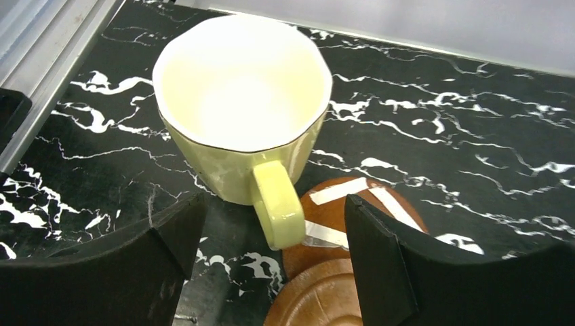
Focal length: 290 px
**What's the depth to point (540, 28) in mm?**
324mm

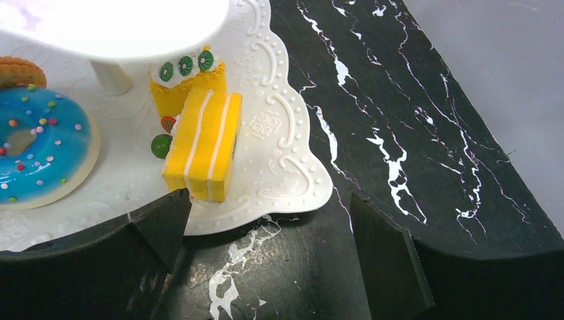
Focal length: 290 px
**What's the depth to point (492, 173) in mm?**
230mm

